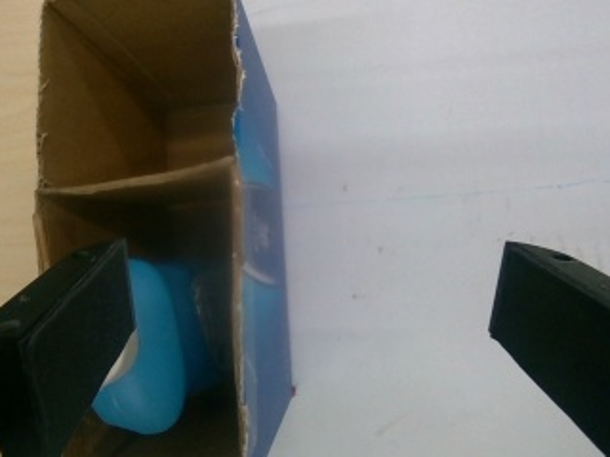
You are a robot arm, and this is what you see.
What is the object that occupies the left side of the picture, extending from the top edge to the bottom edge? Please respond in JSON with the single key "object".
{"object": "an open cardboard box with a blue printed outer side"}
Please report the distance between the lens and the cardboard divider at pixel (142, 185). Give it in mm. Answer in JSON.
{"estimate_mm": 204}
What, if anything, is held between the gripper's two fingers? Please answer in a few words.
Nothing is being held.
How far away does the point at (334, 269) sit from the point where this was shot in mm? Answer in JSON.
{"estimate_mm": 324}
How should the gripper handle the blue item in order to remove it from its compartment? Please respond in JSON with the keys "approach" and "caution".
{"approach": "Centre the open fingers over the blue item, lower them into the compartment on either side of it, close gently and lift straight out.", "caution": "Avoid pressing against or catching on the thin compartment walls, which could bend or tear."}
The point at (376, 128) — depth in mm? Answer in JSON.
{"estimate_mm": 332}
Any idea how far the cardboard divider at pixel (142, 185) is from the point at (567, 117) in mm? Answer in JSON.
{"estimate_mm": 309}
